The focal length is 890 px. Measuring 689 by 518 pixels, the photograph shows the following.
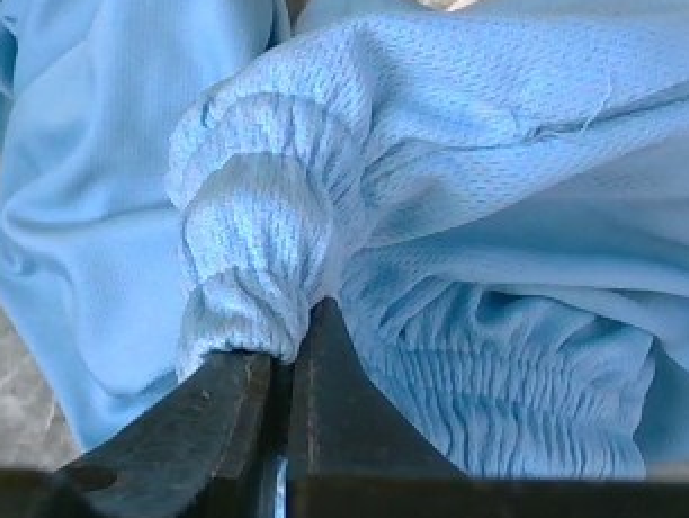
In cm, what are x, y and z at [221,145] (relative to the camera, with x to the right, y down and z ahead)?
(-1.9, -1.8, 13.9)

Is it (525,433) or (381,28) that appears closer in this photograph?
(381,28)

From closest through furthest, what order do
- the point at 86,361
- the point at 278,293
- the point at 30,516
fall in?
1. the point at 30,516
2. the point at 278,293
3. the point at 86,361

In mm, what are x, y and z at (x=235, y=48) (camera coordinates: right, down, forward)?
(-33, -64, 266)

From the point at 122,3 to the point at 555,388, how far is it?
0.170 meters

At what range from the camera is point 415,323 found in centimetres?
18.1

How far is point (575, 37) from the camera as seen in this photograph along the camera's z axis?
14.6 cm

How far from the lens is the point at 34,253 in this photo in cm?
29.1

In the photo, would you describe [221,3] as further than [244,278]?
Yes

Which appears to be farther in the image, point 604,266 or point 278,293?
point 604,266

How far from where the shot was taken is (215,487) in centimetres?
7.2

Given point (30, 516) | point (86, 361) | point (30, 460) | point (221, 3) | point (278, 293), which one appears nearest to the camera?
point (30, 516)

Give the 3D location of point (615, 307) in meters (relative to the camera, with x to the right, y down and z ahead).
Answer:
(0.057, 0.010, 0.188)

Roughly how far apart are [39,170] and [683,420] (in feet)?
0.710

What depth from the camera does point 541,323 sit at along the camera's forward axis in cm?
18.8

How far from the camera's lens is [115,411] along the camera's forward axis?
319mm

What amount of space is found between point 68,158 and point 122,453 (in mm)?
217

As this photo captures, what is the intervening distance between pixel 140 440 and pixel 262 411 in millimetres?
15

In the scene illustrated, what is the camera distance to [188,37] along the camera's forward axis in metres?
0.268

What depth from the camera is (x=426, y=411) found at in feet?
0.590

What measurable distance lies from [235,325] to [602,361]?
0.342 ft

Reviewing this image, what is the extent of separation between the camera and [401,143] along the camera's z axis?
150 mm
